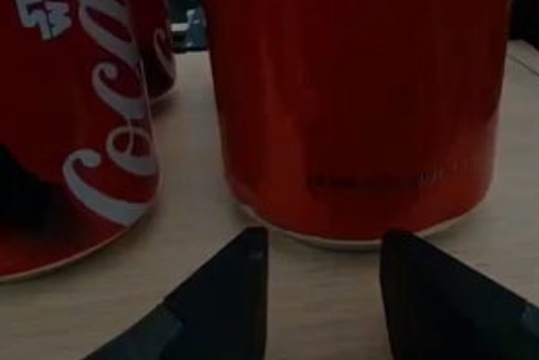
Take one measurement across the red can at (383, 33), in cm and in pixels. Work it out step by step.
Actual size: about 6.0 cm
Edge pixels: (207, 33), (505, 33)
Apparent size = 505 - 207 = 298 px
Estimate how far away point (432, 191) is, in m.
0.122
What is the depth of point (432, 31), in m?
0.105
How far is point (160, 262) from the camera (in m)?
0.138
